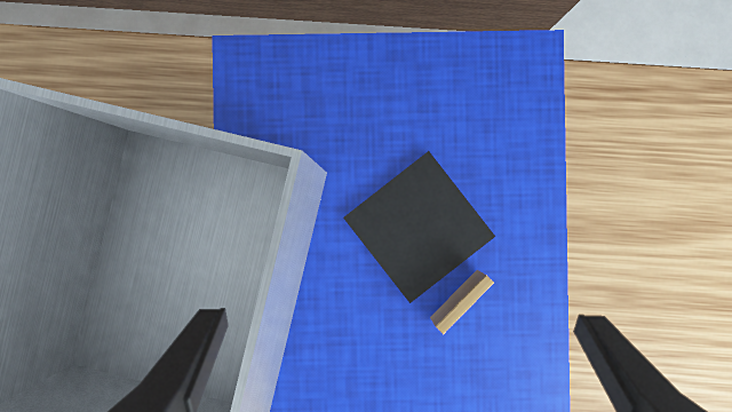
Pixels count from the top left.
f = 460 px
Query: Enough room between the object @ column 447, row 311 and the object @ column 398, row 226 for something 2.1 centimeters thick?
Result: No
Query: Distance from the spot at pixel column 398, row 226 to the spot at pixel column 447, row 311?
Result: 8.6 centimeters
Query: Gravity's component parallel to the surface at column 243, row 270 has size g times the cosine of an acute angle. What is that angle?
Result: 90°
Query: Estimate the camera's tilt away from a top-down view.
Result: 0°
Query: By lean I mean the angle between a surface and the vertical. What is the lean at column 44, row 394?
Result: 0°
